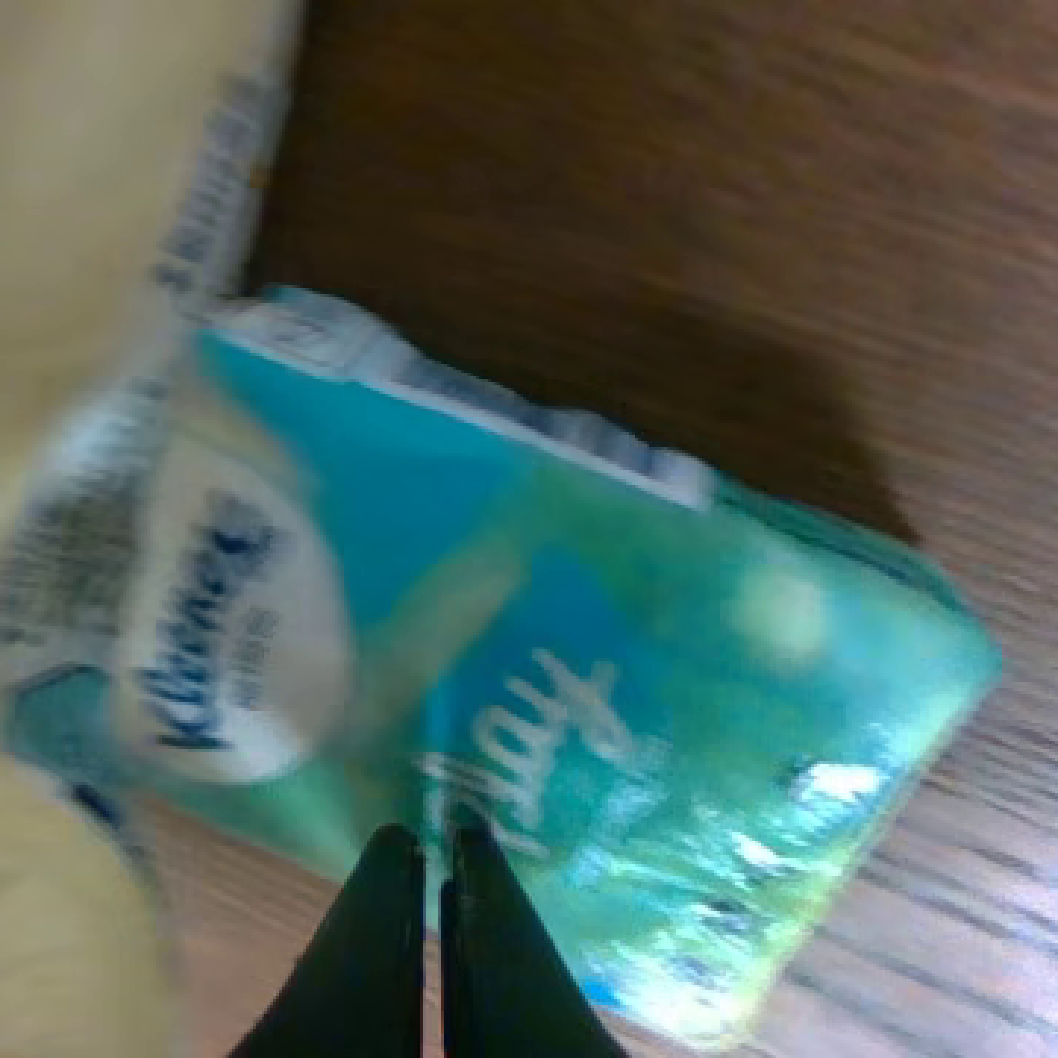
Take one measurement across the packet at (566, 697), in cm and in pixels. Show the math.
Real span ≈ 8.5 cm
Endpoints: (49, 472), (873, 831)
Span in pixels = sqrt((873 - 49)^2 + (831 - 472)^2) = 899 px
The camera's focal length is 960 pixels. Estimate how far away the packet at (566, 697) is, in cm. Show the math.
Depth = focal length * real span / span in pixels = 960 * 8.5 / 899 = 9.1 cm
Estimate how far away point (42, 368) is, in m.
0.089
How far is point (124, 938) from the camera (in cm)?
9.5
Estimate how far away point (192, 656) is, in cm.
9.7
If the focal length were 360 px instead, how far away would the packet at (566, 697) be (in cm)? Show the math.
Depth = focal length * real span / span in pixels = 360 * 8.5 / 899 = 3.4 cm
